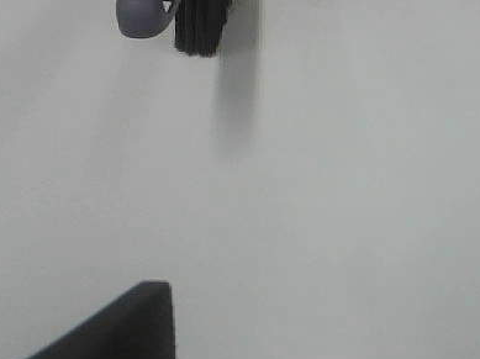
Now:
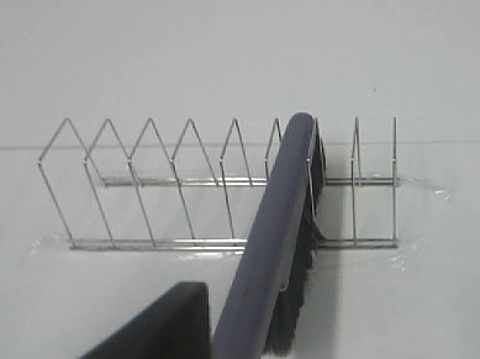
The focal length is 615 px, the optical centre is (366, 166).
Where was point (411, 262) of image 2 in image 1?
out of view
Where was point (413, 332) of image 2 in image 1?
[331, 43]
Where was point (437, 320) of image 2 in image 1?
[352, 35]
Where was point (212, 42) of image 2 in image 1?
out of view
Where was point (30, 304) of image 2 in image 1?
out of view
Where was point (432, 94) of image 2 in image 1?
out of view
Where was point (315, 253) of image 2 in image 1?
out of view
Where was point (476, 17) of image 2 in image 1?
out of view
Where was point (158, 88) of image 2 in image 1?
out of view
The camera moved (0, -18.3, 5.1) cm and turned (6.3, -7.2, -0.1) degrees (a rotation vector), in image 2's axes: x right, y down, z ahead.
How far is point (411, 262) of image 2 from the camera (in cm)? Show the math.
Match in image 1: out of view, so can't triangulate
Depth ≈ 55.2 cm
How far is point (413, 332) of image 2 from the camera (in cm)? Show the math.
Match in image 1: (331, 43)
Lens distortion: small
With the camera's turn undone = (331, 43) rotated by (-6.3, 7.2, 0.1) degrees = (409, 112)
Parallax in y = 112 - 332 = -220 px
Pixels from centre = 112 - 166 = -54 px
Depth = (focal length * move down - pixels from centre * move ahead) / parallax = (615 * (-18.3) - (-54) * 5.1) / (-220) = (-11254.5 - (-275.4)) / (-220) = -10979.1 / (-220) = 49.9 cm
